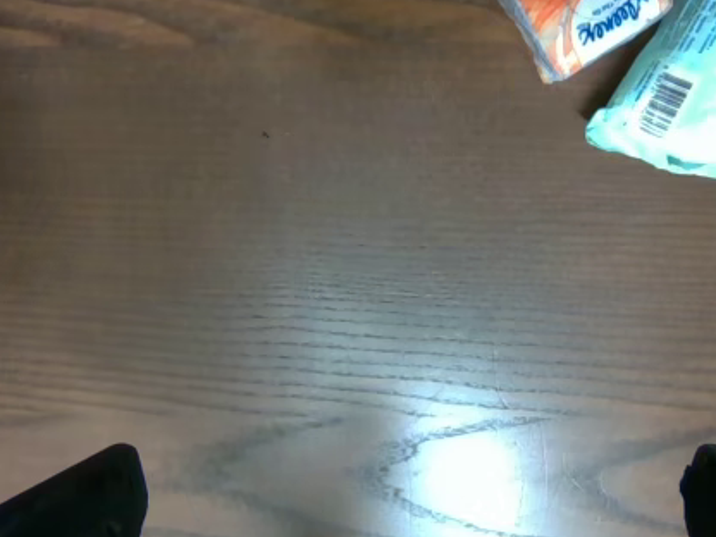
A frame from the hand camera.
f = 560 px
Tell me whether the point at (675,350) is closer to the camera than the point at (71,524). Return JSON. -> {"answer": false}
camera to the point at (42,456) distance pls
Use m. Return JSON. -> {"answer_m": 0.314}
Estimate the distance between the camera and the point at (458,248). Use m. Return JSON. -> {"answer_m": 0.264}
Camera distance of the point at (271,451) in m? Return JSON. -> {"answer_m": 0.299}
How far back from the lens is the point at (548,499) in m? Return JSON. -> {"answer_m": 0.289}
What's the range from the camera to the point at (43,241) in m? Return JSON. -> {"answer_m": 0.285}
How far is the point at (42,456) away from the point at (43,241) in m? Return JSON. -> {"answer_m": 0.120}
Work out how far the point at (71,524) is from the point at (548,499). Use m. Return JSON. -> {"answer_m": 0.266}
